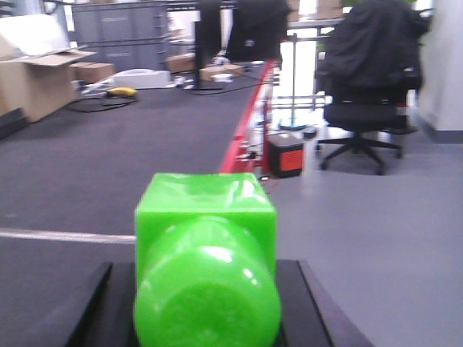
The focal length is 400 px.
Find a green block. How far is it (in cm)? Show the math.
Location: (204, 241)
Edge pixels: (136, 278), (275, 278)
Size in the image = 275 - 136 = 139 px
True size ~ 3.2 cm
Distance from the camera = focal length * true size / size in the image = 400 * 3.2 / 139 = 9.2 cm
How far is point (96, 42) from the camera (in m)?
2.516
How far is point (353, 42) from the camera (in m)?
2.766
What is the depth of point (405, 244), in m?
2.070
